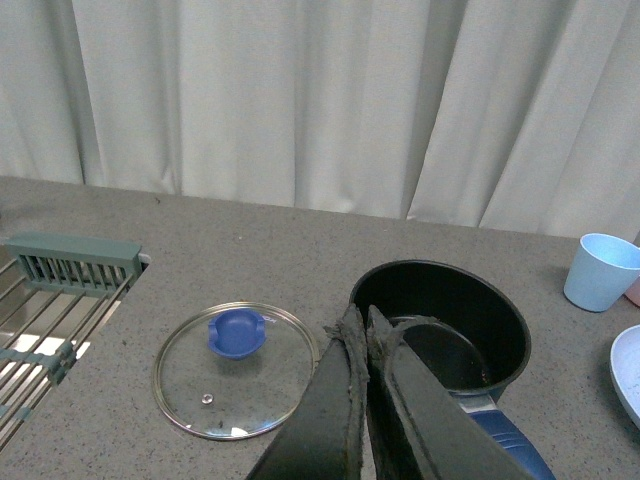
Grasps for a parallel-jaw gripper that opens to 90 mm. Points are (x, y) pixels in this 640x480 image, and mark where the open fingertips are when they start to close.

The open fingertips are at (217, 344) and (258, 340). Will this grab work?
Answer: No

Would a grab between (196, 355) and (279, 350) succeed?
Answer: Yes

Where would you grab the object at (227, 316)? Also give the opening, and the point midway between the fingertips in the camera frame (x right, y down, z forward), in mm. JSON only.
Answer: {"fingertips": [[199, 359], [276, 348]], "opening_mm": 77, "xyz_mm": [-81, 109, 403]}

